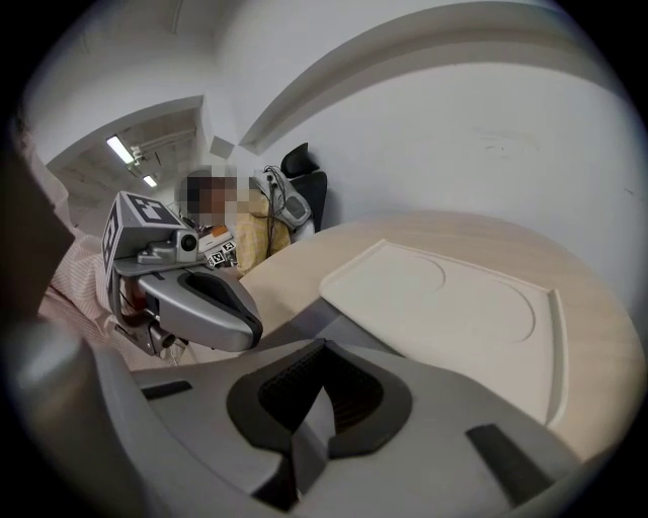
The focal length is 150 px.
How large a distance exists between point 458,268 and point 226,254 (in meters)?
0.839

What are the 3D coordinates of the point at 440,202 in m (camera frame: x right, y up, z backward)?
(0.460, 0.227, -0.507)

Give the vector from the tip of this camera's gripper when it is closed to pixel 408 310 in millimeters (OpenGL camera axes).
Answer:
(85, 5, -24)

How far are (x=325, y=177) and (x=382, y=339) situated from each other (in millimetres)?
766

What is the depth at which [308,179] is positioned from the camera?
82.0 centimetres

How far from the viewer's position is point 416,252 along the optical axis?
0.202 metres

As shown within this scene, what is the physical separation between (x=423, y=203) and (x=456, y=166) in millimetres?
198

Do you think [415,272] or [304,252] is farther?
[304,252]

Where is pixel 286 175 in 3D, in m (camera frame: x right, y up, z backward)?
(-0.274, 0.573, -0.948)

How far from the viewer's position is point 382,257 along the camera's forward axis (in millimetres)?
212

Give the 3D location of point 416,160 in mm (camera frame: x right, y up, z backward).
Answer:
(356, 390, -487)

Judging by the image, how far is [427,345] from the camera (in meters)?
0.097

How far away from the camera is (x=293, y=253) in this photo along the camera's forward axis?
47.4 cm

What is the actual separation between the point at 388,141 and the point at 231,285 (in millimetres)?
731

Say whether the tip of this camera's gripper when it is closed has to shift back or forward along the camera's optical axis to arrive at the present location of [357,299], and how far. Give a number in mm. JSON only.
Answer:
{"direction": "forward", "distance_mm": 52}

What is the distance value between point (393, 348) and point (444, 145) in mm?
668

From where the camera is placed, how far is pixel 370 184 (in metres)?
0.685

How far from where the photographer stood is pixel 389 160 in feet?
1.833

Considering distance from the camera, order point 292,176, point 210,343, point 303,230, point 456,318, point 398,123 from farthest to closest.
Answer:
1. point 292,176
2. point 303,230
3. point 398,123
4. point 456,318
5. point 210,343

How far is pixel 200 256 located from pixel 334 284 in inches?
6.19

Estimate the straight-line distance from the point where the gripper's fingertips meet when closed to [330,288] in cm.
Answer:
7.9

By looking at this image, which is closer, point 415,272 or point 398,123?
point 415,272

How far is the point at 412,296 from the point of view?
14.2cm

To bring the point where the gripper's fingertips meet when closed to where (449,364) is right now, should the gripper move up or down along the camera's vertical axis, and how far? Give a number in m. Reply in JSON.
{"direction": "down", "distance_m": 0.024}

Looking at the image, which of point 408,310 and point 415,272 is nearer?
point 408,310

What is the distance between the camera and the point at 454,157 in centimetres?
38.7

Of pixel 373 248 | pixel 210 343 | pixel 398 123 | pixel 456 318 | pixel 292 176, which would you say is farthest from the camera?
pixel 292 176
